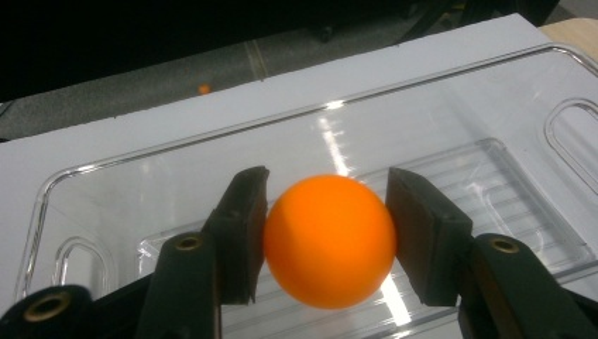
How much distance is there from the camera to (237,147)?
0.22 metres

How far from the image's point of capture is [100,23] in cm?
87.8

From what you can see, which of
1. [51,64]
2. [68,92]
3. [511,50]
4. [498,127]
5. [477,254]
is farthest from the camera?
[68,92]

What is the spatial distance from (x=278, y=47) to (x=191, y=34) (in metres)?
0.43

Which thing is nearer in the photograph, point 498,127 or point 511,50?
point 498,127

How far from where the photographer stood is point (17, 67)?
950 mm

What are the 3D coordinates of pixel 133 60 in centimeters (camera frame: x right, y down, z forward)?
(-56.0, -37.0, 103.4)

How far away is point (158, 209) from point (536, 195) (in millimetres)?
232

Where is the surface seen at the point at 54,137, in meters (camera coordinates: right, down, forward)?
(-0.193, -0.025, 0.240)

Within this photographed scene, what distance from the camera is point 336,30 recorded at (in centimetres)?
137.7

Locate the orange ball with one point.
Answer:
(327, 240)

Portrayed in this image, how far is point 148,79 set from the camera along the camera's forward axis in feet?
4.14

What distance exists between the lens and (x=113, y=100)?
1.21 m

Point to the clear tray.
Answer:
[495,92]

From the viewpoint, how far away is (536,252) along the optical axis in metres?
0.17

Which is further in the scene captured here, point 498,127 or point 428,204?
point 498,127

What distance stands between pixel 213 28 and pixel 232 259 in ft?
3.61

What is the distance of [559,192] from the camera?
18.4 cm

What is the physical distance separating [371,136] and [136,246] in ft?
0.55
